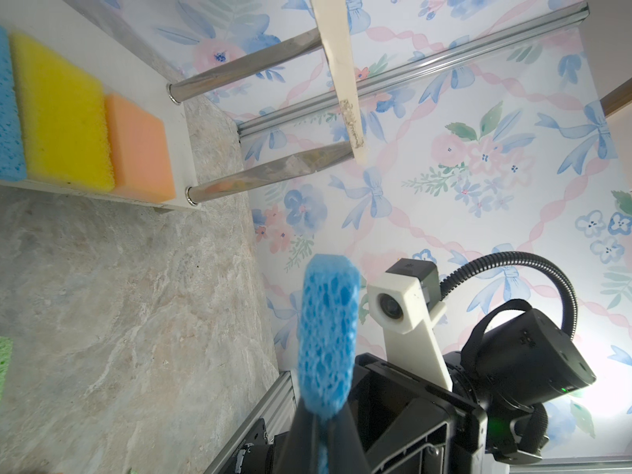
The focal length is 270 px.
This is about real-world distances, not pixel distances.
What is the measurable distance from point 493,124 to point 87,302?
912 mm

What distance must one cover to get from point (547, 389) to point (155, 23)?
28.83 inches

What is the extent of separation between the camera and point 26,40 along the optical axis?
23.8cm

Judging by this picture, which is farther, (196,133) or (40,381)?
(196,133)

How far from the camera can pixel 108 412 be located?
310mm

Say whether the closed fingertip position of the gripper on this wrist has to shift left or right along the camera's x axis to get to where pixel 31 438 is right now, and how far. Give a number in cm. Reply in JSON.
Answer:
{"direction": "left", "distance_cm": 26.4}

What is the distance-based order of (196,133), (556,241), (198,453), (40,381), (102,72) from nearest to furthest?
(40,381) < (102,72) < (198,453) < (196,133) < (556,241)

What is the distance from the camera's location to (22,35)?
236 millimetres

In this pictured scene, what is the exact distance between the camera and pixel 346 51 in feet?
0.512

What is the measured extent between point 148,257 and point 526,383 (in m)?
0.476

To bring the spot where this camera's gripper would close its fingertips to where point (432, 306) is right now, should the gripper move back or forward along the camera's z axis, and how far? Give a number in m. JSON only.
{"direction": "forward", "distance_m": 0.086}

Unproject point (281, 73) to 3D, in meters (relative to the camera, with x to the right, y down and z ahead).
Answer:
(-0.089, -0.392, 0.694)

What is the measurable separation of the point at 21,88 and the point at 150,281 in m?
0.251

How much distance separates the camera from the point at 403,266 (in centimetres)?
18.6

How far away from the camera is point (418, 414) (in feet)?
0.526

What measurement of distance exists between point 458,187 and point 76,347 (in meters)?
0.816

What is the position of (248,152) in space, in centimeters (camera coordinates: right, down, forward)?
(-22.3, -25.9, 88.7)

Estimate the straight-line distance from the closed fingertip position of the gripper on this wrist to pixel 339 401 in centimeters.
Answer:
2.2

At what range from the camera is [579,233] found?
0.638 m

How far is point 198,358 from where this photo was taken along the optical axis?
0.465 meters

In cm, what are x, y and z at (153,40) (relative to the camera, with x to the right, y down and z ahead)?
(-31.5, -35.8, 53.2)

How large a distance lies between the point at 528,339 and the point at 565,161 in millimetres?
700

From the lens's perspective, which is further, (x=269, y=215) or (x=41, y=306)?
(x=269, y=215)

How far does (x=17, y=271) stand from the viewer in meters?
0.263

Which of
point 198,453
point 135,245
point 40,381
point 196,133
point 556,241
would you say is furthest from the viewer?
point 556,241

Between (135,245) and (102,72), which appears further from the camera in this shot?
(135,245)

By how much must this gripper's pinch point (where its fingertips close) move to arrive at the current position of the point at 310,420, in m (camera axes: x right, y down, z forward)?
(-0.003, -0.006, -0.022)
